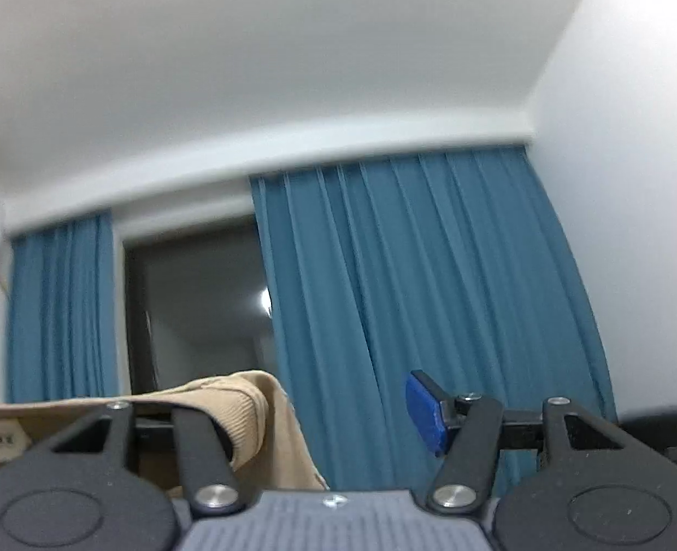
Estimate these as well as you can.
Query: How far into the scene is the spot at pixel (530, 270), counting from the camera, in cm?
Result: 197.4 cm or so.
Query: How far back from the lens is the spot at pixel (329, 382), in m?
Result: Looks like 1.744 m.
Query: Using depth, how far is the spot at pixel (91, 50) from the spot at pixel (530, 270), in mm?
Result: Straight line: 2318 mm.
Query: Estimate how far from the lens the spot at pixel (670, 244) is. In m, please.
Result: 1.288 m from the camera.
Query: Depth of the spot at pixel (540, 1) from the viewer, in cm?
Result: The spot at pixel (540, 1) sits about 142.0 cm away.
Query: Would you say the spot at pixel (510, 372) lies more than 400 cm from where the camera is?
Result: no
